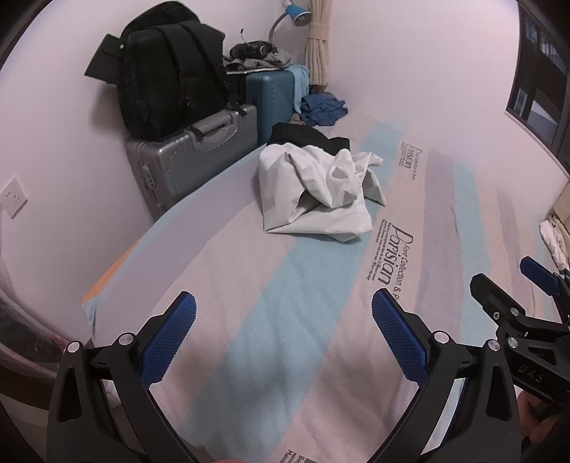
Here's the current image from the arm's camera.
Determine whether the spot at pixel [363, 99] is located at a distance greater than 14 inches from the camera.
=> yep
how far past the spot at pixel [281, 296] is the spot at pixel [120, 142], depth-wise
A rough figure will do.
=> By about 5 inches.
How far does the camera sit from the spot at pixel [173, 405]? A rough figure will do.
=> Close to 9 inches.
Does the camera see the spot at pixel [395, 165] from a shorter distance than the spot at pixel [462, 298]?
=> nope
What distance separates the spot at pixel [184, 383] from the camera? A rough figure will do.
=> Close to 10 inches.
